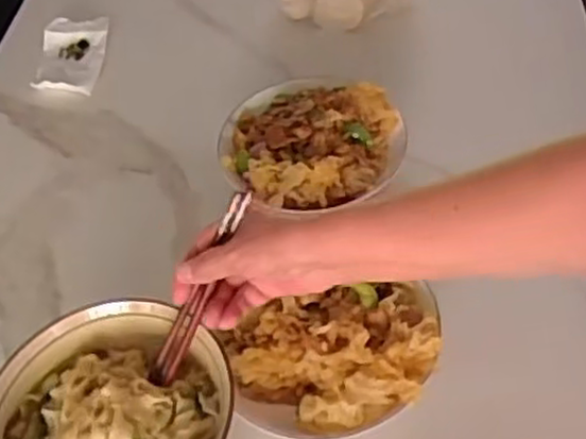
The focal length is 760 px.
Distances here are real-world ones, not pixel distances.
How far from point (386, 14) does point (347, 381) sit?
57.3 cm

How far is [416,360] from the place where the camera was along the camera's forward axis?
62.3 cm

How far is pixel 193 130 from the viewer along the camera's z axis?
1025mm

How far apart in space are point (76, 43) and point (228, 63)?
8.09 inches

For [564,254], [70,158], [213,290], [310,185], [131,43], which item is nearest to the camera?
[564,254]

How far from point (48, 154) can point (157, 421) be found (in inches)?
16.40

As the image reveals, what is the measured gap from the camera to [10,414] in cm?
59.7

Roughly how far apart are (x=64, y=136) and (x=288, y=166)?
0.984 ft

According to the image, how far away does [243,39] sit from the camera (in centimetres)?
104.7

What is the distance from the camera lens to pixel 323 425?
608mm

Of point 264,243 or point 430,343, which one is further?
point 430,343

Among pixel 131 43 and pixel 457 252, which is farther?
pixel 131 43

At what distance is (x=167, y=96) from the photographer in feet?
3.357

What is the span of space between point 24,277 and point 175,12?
1.507 feet

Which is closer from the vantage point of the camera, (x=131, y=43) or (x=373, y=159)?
(x=373, y=159)

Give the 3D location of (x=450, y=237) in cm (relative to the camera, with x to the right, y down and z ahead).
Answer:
(9.8, 1.1, 47.6)

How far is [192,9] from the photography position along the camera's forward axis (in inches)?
41.87

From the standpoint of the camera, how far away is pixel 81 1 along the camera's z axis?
108.2 cm

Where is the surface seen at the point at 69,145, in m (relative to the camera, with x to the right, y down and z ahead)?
(-0.261, -0.088, 0.896)

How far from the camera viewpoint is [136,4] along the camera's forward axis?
1075 mm

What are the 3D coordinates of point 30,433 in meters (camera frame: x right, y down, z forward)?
(-0.196, 0.158, 0.596)

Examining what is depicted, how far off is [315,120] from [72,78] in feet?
1.166

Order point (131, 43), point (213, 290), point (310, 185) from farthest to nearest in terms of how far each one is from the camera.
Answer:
point (131, 43) > point (310, 185) > point (213, 290)
